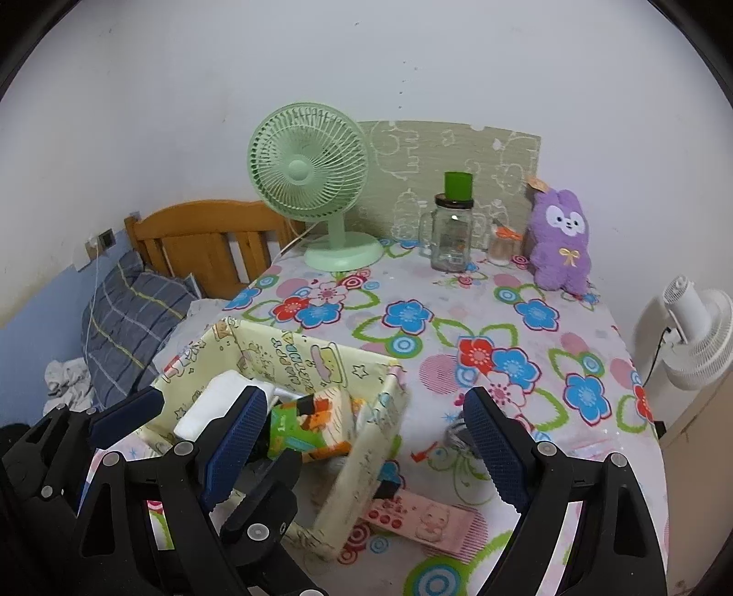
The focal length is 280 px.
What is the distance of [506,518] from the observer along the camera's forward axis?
17.8cm

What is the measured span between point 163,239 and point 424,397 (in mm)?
1124

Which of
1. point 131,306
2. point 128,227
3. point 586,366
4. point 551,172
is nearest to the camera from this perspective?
point 586,366

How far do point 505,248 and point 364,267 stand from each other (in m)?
0.291

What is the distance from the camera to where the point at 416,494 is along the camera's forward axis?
20.5 cm

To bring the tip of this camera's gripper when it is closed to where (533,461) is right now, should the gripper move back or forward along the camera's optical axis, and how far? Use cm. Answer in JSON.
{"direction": "back", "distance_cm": 6.5}

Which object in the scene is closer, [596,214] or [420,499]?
[420,499]

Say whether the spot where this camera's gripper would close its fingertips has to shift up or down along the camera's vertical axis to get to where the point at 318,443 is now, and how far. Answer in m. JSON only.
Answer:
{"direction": "down", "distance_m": 0.060}

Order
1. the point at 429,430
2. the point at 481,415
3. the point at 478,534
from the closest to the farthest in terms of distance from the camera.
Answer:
1. the point at 481,415
2. the point at 478,534
3. the point at 429,430

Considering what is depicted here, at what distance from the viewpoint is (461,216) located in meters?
0.452

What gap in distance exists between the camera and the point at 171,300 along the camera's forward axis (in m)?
0.809

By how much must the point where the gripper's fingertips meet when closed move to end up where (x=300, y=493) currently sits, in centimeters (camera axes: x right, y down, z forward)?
(-5.8, 12.3, 8.1)

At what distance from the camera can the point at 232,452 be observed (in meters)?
0.077

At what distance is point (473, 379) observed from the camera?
1.034 feet

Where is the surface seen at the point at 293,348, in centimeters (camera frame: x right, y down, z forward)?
(-6.6, 3.2, 25.6)

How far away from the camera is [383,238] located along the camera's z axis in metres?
0.677

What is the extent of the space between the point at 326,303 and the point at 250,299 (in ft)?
0.495

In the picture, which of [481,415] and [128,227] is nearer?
[481,415]

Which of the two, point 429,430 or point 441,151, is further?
point 441,151

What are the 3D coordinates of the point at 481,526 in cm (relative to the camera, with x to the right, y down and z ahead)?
(10.2, 18.5, 17.8)

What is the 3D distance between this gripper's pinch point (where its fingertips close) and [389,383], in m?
0.076

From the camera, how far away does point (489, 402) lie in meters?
0.098

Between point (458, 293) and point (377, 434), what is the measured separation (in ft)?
1.127

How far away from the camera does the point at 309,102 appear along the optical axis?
337 mm

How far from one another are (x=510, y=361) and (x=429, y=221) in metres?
0.402

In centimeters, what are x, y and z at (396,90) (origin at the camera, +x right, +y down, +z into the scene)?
(6.8, -47.2, 45.5)

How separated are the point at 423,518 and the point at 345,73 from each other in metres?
0.753
